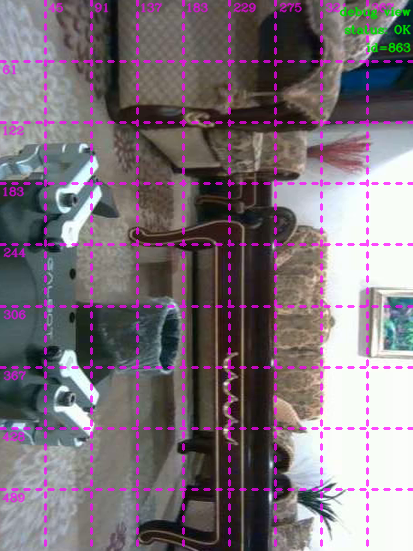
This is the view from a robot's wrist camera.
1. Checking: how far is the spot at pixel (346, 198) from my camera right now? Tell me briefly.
Somewhere near 317 cm.
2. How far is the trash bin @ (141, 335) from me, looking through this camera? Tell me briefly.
About 84 cm.
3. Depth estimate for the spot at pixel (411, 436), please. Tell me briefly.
Around 324 cm.
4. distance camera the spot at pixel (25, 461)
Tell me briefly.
Around 79 cm.
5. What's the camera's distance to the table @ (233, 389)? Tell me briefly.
The depth is 137 cm.
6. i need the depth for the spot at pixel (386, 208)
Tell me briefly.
About 314 cm.
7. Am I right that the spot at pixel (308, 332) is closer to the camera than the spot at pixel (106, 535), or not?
no
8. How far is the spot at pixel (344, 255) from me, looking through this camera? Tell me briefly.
About 322 cm from the camera.
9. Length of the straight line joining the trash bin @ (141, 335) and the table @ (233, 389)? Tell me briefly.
Around 68 cm, point to point.
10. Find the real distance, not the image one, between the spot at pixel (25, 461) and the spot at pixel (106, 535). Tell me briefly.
It comes to 68 cm.
